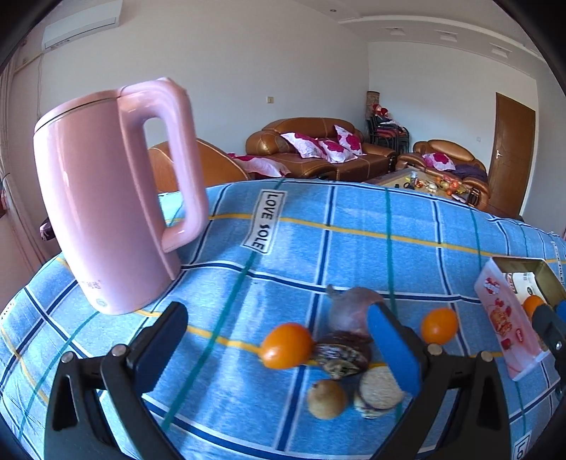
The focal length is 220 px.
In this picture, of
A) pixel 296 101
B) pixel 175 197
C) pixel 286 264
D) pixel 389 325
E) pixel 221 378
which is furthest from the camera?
pixel 296 101

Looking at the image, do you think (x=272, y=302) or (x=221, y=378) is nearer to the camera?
(x=221, y=378)

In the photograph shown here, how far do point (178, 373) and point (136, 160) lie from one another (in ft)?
0.587

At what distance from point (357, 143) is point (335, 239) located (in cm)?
297.6

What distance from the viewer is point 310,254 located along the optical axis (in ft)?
0.769

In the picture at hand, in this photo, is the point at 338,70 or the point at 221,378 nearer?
the point at 221,378

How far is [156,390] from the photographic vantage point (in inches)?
4.26

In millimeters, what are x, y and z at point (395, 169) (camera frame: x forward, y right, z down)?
(2866, 1842, -1125)

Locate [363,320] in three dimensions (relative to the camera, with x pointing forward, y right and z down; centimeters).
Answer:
(13.2, 5.9, 5.3)

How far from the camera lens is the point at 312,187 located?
0.287m

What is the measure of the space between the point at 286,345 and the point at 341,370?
0.041 meters

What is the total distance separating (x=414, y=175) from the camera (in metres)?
1.393

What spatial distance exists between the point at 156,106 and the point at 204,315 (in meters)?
0.185

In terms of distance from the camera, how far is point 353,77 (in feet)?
9.368

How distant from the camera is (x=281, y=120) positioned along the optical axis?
230.6cm

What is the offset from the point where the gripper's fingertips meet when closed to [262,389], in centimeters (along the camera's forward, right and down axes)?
(-0.4, -1.0, 6.8)

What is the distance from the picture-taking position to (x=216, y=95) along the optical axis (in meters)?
1.765

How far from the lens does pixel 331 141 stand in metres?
2.331

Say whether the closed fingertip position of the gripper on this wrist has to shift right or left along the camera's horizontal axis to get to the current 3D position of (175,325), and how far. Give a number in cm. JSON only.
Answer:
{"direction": "left", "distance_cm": 4.9}

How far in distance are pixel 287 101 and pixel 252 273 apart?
2785mm

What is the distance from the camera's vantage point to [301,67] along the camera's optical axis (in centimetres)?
219.8

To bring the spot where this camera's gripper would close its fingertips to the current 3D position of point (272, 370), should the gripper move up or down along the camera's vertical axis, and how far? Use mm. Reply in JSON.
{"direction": "down", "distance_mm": 60}

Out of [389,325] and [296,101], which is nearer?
[389,325]

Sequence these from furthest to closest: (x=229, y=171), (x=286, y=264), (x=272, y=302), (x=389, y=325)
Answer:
(x=229, y=171) → (x=286, y=264) → (x=272, y=302) → (x=389, y=325)

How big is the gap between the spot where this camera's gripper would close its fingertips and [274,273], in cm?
9.4

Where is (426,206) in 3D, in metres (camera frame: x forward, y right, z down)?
(0.249, 0.211, -0.051)

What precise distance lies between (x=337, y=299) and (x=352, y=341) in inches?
1.41
